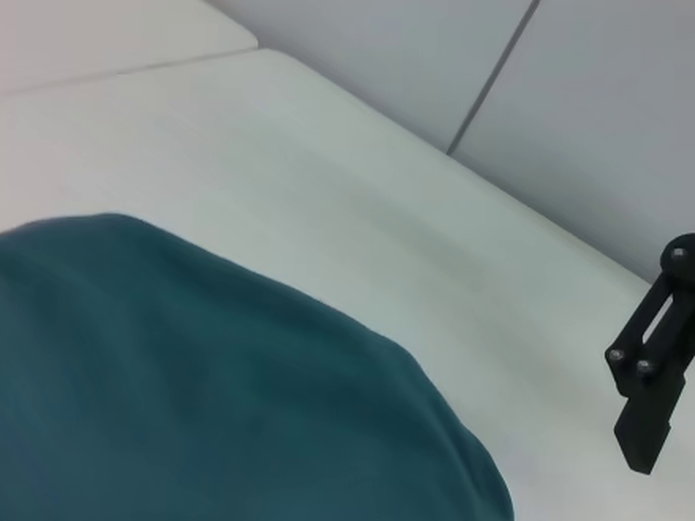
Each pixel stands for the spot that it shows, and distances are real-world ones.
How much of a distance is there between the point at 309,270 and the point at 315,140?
0.626ft

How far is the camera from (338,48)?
82.3 cm

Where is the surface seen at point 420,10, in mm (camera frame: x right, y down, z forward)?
(59, -202, 787)

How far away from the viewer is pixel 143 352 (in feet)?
1.07

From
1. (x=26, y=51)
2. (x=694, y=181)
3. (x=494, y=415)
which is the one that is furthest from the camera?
(x=694, y=181)

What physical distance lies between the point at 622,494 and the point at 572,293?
21.6 cm

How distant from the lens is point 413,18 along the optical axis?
79.0cm

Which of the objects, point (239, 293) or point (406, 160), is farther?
point (406, 160)

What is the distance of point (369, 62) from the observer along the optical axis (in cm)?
81.6

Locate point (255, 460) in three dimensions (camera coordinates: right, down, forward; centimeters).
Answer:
(-2.8, 6.1, 29.5)

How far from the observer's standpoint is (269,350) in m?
0.34

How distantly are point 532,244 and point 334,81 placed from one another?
233 millimetres

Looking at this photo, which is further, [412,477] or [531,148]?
[531,148]

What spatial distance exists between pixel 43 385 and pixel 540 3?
1.867ft

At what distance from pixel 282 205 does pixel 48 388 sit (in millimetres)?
309

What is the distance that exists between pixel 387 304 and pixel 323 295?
42 millimetres

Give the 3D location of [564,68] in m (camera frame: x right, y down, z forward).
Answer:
(0.169, -0.149, 0.755)

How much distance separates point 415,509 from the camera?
1.007 feet

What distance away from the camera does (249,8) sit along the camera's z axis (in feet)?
2.76

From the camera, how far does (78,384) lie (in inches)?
11.72

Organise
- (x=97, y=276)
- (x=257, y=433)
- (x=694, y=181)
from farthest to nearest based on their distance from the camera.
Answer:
(x=694, y=181)
(x=97, y=276)
(x=257, y=433)

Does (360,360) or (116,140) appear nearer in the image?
(360,360)

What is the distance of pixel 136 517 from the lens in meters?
0.25
